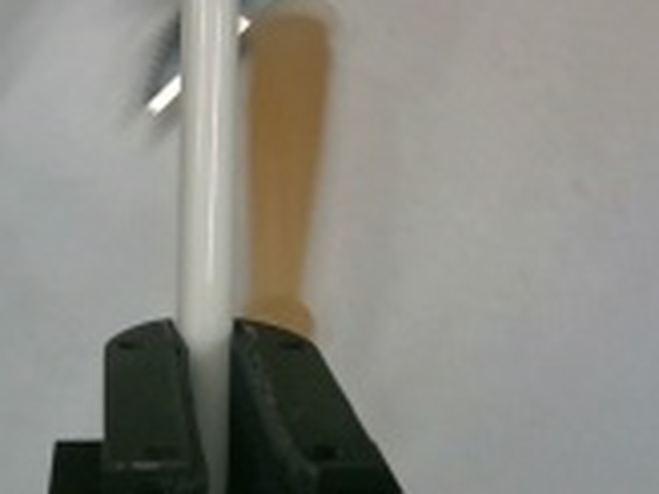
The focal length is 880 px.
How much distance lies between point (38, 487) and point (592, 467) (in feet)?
0.38

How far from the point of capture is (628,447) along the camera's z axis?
7.88 inches

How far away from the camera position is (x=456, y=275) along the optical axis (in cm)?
20.5

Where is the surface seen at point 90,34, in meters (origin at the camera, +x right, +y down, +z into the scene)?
(-0.057, -0.051, 0.206)

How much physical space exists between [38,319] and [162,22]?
78 mm

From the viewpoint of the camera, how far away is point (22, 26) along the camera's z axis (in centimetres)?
20.3

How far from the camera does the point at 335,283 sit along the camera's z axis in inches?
7.81

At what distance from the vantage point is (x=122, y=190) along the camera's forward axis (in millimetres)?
195

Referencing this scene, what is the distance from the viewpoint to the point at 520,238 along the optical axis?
8.30 inches

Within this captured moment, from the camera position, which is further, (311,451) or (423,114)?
(423,114)

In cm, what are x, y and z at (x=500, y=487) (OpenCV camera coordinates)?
(3.5, 5.1, 19.1)

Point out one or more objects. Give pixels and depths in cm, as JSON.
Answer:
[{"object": "stick", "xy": [206, 94], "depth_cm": 8.3}]

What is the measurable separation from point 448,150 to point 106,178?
7.9 centimetres

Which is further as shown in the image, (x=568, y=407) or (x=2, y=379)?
(x=568, y=407)

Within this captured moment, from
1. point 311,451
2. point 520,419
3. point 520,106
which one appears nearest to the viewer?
point 311,451

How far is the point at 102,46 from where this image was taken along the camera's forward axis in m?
0.21

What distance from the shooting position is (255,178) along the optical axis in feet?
0.61

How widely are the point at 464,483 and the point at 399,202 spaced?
0.06 m
